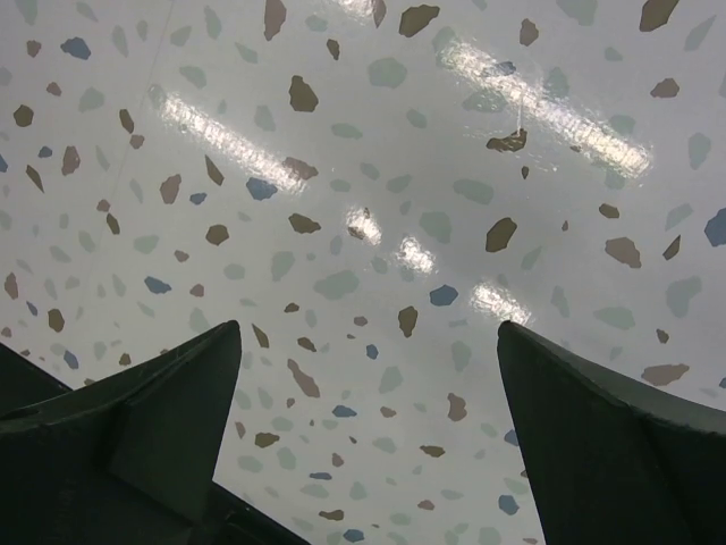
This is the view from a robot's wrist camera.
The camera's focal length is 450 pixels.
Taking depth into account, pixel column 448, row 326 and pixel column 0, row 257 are 319 millimetres apart.
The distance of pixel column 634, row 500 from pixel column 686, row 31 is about 209 millimetres.
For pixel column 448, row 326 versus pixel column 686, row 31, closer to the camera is pixel column 686, row 31.
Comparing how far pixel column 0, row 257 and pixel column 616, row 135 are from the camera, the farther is pixel column 0, row 257.
